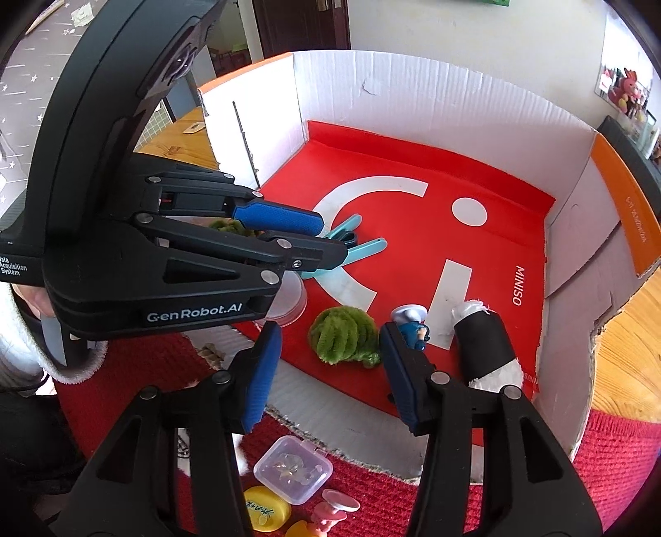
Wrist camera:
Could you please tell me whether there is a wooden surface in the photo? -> Yes, a wooden surface is visible.
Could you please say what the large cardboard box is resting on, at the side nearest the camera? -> The large cardboard box is resting on a red knitted cloth.
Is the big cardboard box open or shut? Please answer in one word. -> Open
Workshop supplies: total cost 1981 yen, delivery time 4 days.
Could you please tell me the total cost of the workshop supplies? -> 1981 yen
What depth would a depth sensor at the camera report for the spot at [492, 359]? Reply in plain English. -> 10.1 cm or so.
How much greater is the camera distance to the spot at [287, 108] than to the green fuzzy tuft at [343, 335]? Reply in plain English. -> Just about 9.9 cm.
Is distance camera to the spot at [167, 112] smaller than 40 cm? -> No.
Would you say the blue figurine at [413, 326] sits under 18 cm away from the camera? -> Yes.
